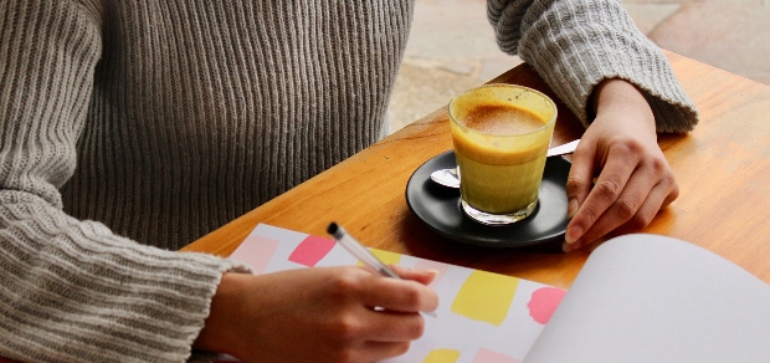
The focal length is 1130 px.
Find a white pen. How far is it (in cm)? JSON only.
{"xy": [363, 254], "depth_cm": 76.8}
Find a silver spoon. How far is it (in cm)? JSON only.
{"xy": [455, 179], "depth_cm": 96.1}
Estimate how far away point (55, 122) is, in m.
0.916
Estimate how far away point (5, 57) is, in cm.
89.0
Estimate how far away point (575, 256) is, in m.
0.886
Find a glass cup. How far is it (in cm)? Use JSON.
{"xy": [501, 149], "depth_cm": 89.4}
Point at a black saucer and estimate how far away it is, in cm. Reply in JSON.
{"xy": [488, 235], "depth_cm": 89.1}
